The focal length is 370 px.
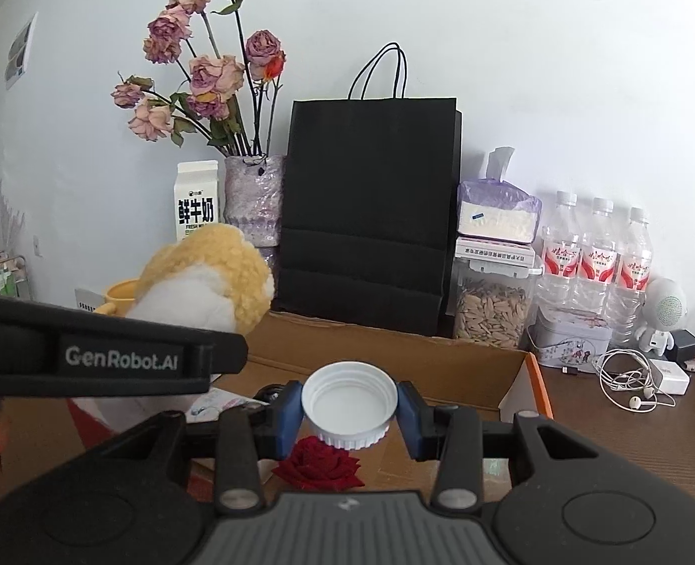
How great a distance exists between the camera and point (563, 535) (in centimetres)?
3.9

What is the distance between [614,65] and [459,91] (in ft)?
0.904

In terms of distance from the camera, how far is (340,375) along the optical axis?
0.136 m

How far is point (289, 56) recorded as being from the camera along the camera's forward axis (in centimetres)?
59.8

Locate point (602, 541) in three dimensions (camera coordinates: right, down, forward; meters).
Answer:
(0.039, 0.038, 0.036)

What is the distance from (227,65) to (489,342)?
1.740ft

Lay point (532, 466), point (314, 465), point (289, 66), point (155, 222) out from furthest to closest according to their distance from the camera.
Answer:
point (155, 222), point (289, 66), point (314, 465), point (532, 466)

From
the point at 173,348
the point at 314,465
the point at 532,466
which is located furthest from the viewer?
the point at 314,465

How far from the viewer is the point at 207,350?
0.098 m

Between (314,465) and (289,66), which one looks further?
(289,66)

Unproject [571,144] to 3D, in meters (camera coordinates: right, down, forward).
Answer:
(0.342, -0.217, 0.467)

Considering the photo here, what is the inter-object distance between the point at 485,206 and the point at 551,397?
23.9 cm

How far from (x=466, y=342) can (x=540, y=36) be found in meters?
0.502

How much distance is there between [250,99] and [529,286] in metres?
0.544

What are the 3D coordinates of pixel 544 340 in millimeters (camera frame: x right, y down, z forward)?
(256, 73, 431)

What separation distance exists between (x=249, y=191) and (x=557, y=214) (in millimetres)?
472

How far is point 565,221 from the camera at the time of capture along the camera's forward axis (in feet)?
1.564

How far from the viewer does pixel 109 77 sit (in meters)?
0.799

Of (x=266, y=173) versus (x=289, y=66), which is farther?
(x=289, y=66)

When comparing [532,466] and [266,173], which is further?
[266,173]

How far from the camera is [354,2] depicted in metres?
0.526

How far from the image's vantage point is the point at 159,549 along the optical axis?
0.124 ft

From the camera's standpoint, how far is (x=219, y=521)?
0.047 m
